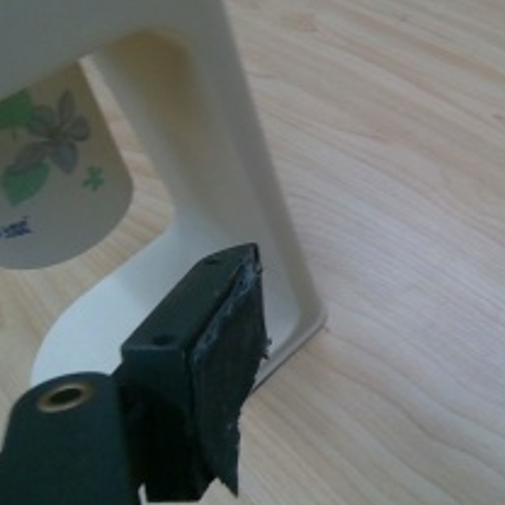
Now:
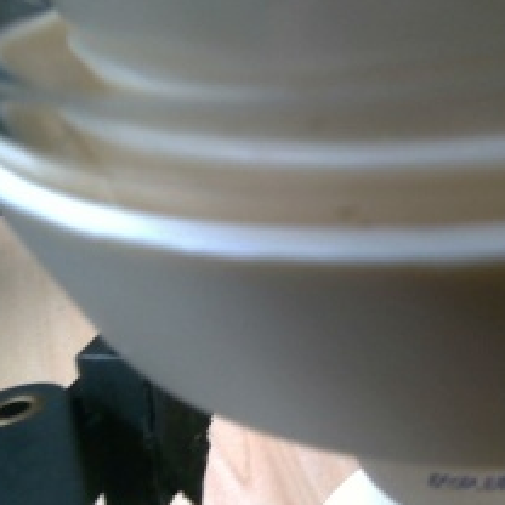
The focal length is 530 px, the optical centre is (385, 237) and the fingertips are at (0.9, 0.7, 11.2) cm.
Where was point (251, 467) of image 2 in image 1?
[1, 313]
